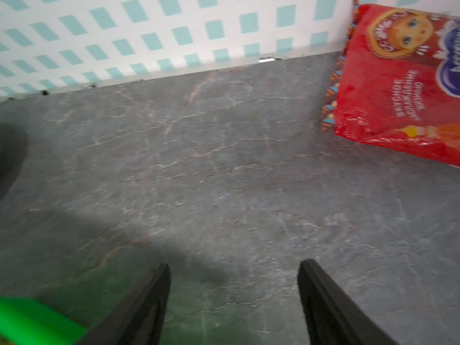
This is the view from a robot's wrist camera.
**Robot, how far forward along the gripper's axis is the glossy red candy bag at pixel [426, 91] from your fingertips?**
0.18 m ahead.

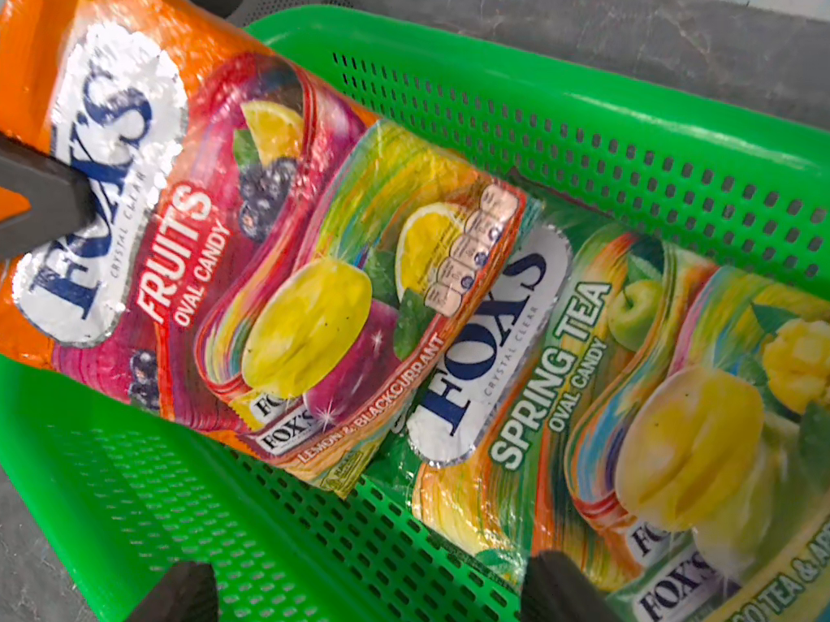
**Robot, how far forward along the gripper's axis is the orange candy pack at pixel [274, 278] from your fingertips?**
0.09 m ahead.

